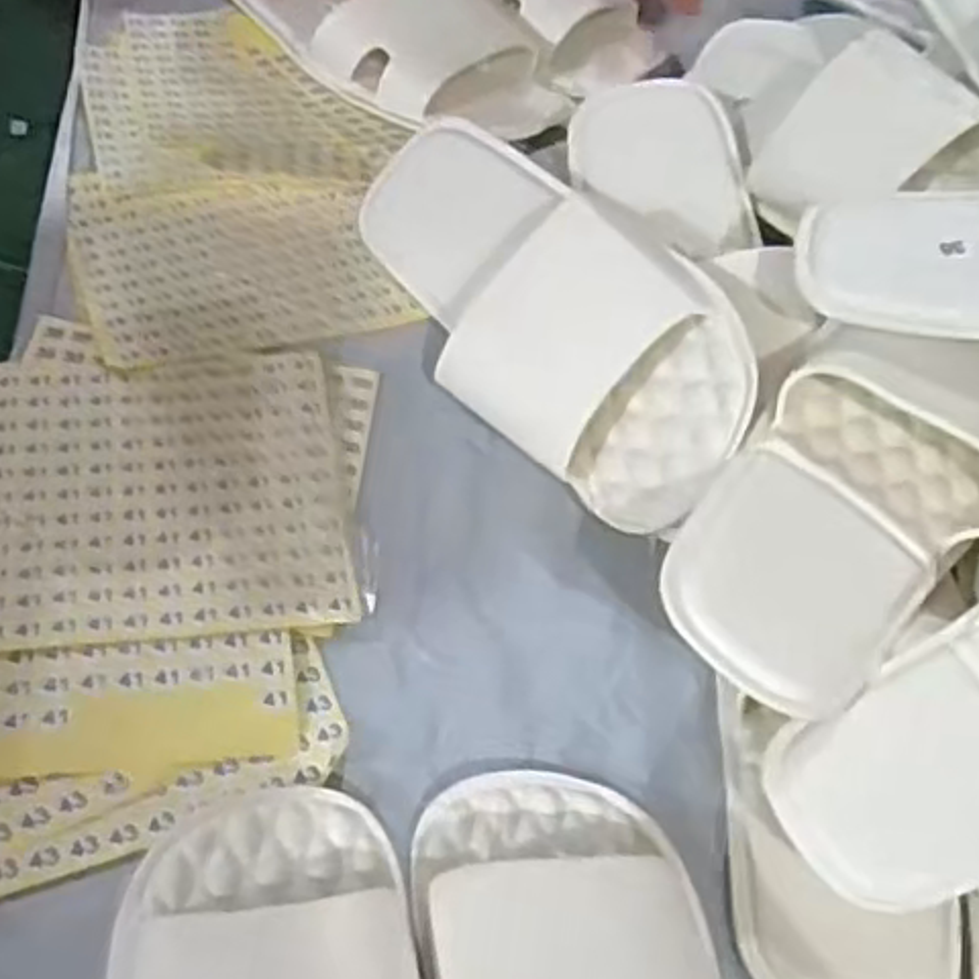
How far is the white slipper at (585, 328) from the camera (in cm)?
56.3
